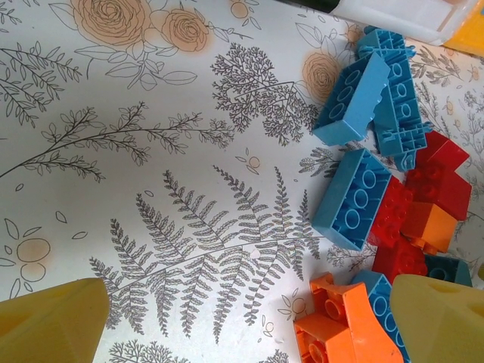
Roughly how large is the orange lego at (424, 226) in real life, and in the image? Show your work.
Actual size: about 3.9 cm
Edge pixels: (406, 219), (452, 237)
Size in pixels = sqrt((452 - 406)^2 + (237 - 219)^2) = 49 px
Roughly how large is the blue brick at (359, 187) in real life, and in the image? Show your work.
Actual size: about 6.6 cm
Edge pixels: (333, 242), (374, 156)
Size in pixels = sqrt((374 - 333)^2 + (242 - 156)^2) = 95 px
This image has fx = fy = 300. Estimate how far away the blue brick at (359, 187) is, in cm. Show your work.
Distance from the camera = focal length * actual size / size in pixels = 300 * 6.6 / 95 = 20.8 cm
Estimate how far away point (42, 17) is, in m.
0.145
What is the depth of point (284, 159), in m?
0.201
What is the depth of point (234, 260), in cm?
17.9
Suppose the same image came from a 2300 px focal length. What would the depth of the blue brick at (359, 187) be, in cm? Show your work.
Distance from the camera = focal length * actual size / size in pixels = 2300 * 6.6 / 95 = 159.8 cm
